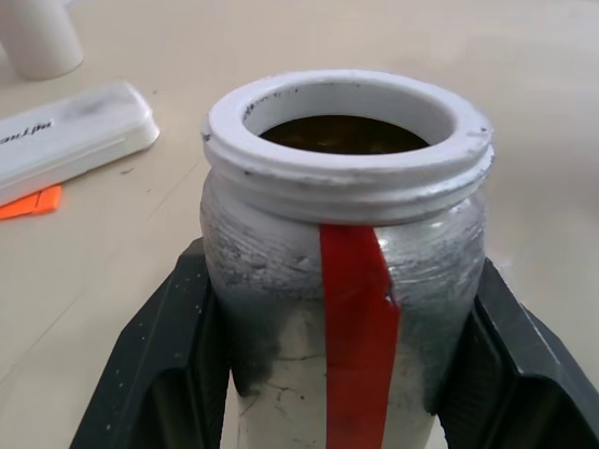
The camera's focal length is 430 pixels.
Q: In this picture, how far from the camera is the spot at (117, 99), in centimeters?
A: About 32.1cm.
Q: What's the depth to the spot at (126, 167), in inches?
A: About 11.8in.
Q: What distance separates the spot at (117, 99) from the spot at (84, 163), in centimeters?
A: About 6.2cm.
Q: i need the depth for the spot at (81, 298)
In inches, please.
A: About 9.2in.
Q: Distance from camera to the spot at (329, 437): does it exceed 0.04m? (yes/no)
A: Yes.
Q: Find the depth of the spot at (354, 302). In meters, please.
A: About 0.056m.
